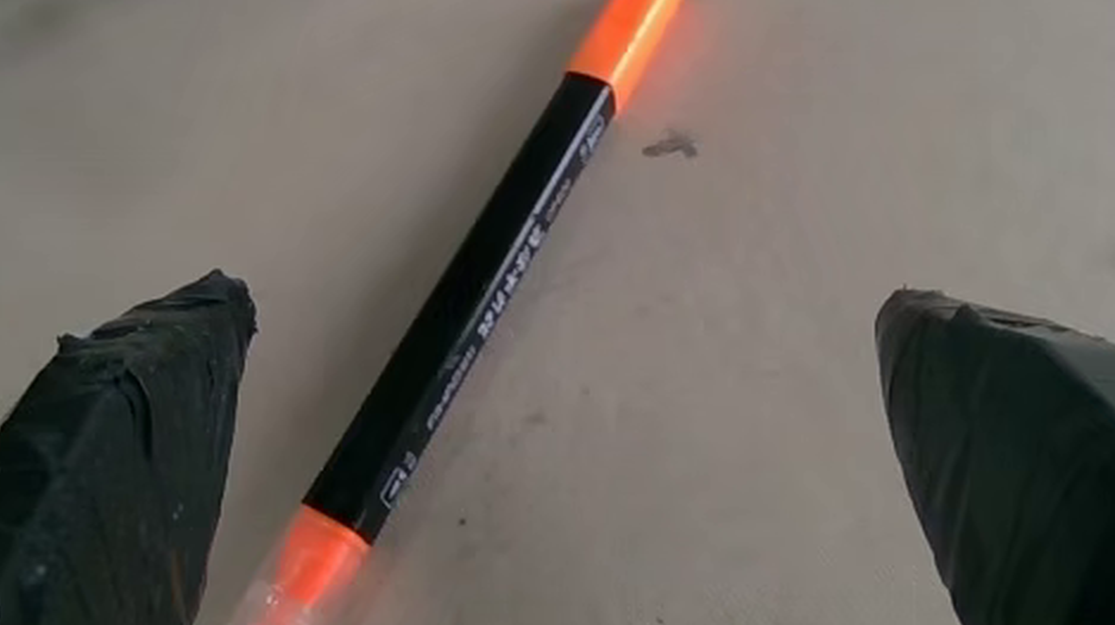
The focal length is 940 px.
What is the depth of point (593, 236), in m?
0.158
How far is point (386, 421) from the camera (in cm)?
13.4
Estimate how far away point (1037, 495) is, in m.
0.072
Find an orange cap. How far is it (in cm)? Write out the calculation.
Pixel: (614, 53)
Opposite edges: (606, 9), (660, 39)
Apparent size = sqrt((660 - 606)^2 + (39 - 9)^2) = 62 px
Actual size: about 1.1 cm
Depth = focal length * actual size / apparent size = 940 * 1.1 / 62 = 16.7 cm
